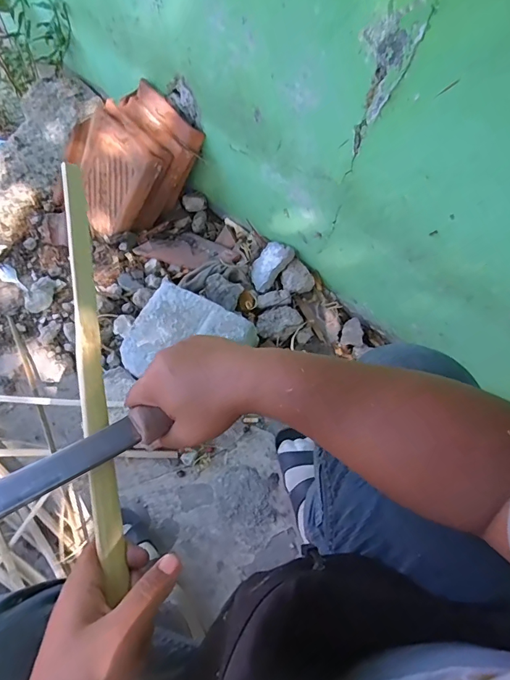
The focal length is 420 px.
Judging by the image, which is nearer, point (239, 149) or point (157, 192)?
point (239, 149)

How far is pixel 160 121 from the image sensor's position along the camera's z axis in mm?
835

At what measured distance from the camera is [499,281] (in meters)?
0.60

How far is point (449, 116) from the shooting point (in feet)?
1.62

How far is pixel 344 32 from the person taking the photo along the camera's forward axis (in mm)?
514

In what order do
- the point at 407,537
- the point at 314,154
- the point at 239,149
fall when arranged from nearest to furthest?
the point at 407,537, the point at 314,154, the point at 239,149

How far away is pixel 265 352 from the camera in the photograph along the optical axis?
1.123 feet

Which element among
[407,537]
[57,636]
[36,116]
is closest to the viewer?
[57,636]

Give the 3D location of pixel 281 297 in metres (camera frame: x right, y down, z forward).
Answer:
(0.055, -0.090, 0.877)

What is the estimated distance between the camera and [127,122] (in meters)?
0.83

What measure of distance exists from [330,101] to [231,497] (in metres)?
0.66

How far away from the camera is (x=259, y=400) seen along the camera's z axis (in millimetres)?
330

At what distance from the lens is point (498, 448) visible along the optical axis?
0.28 m

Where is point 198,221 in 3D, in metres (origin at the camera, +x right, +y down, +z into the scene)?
(-0.133, -0.279, 0.986)

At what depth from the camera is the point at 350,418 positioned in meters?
0.32

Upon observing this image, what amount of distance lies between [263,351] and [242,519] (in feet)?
1.65

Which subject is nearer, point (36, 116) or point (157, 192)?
point (157, 192)

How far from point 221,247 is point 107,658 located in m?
0.80

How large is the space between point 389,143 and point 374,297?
31.6 cm

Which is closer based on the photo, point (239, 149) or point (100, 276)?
point (239, 149)

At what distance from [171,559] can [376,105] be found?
1.860 ft

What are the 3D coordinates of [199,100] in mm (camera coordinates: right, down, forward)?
(-106, -454, 795)

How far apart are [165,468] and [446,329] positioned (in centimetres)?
57.2
